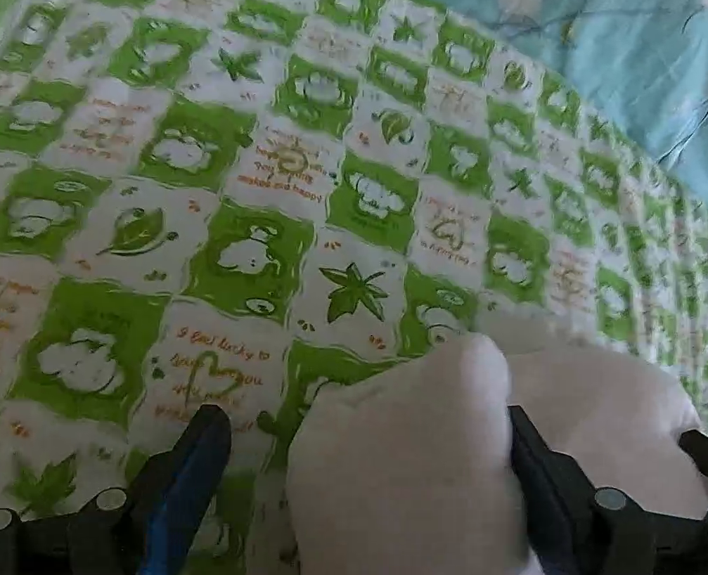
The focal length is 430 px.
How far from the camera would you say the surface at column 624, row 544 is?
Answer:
Approximately 56 mm
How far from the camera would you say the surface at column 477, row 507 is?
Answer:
Approximately 83 mm
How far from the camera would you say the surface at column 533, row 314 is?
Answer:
Approximately 194 mm
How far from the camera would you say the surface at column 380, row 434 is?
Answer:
Approximately 99 mm
